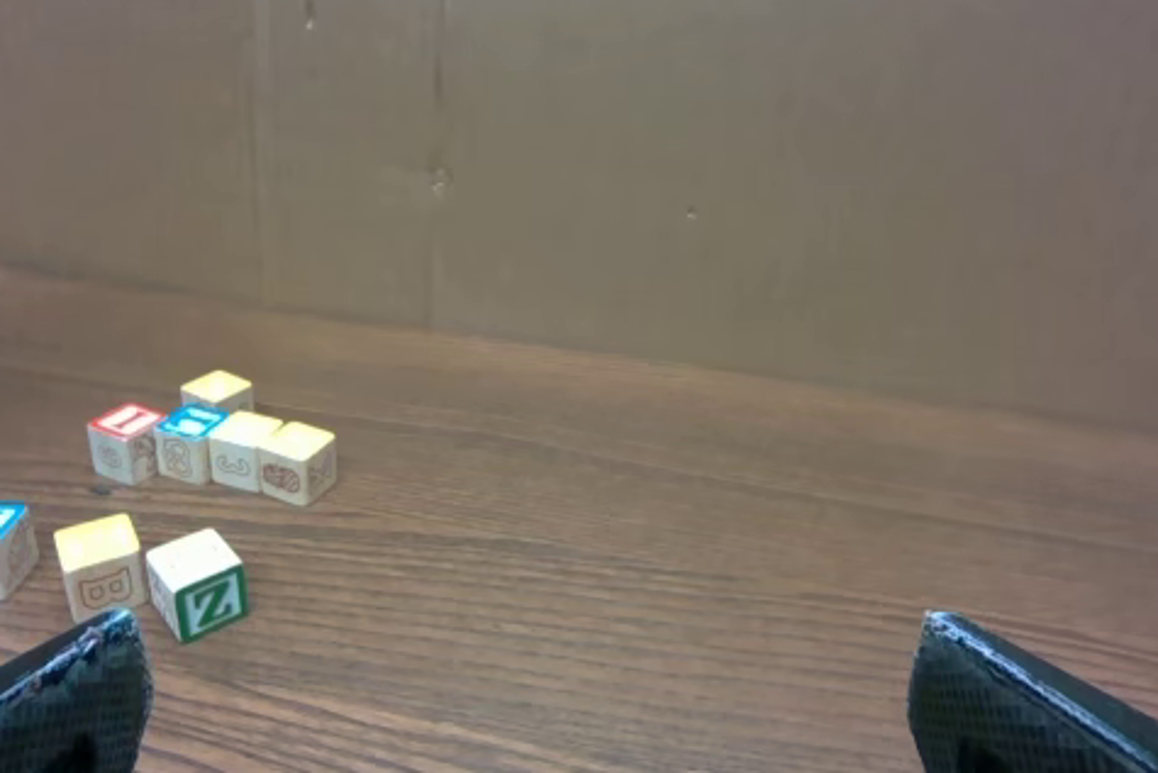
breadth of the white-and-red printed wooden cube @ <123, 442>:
33 mm
